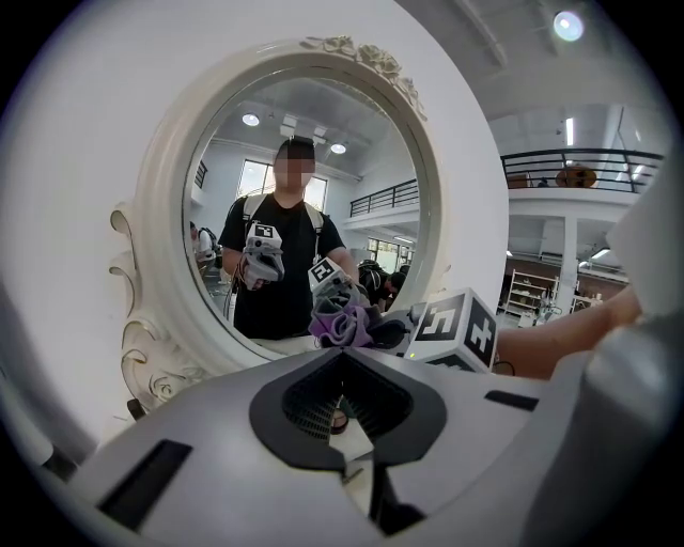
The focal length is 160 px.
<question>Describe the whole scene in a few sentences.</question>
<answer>A gripper with black jaws is held in front of a round, cream-coloured mirror with ornate carving on its frame. The mirror reflects a person in a black T-shirt holding devices with black-and-white marker cubes, and a purple cloth is bunched up near the gripper. Behind is a bright, white-walled room with an upper level, black railings and shelves.</answer>
<question>The point at <420, 268> is how far from the camera? In centimetres, please.</question>
<answer>35.6</answer>
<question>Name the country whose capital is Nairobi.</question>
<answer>Kenya</answer>
<question>Of the point at <199, 317> and the cloth near <342, 323>, which lies nearer to the camera?</question>
<answer>point at <199, 317></answer>
<question>which one closer to camera, the point at <226, 343> or the point at <346, 420>?</question>
<answer>point at <226, 343></answer>
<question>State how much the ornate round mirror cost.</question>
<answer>I can't tell what the mirror cost from a photo.</answer>
<question>I'm checking: the point at <298, 266> further than 30cm from the camera? Write 1 for yes and 0 for no.</question>
<answer>1</answer>
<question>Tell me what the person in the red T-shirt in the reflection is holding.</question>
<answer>The T-shirt is black, not red, and the person is holding grey gripper devices with black-and-white marker cubes on them.</answer>
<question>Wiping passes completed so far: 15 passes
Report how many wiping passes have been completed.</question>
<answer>15 wiping passes have been completed.</answer>
